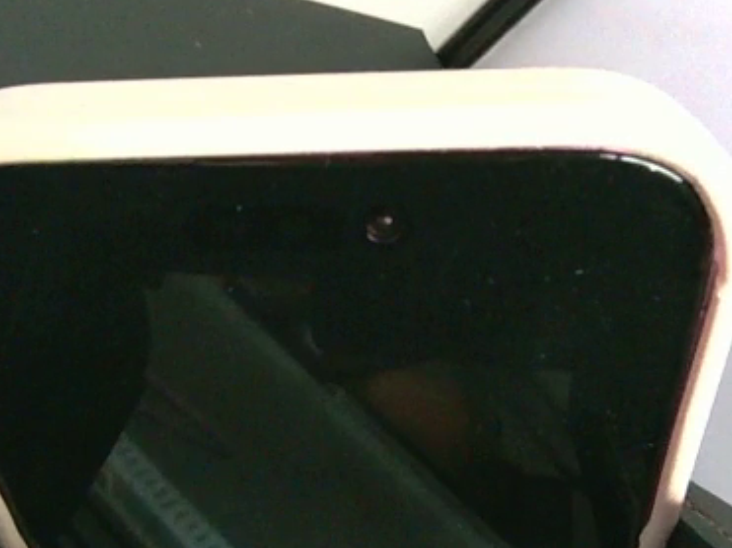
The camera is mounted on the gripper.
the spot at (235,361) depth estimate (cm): 7.8
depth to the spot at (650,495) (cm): 8.3
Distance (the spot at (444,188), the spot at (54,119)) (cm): 3.5
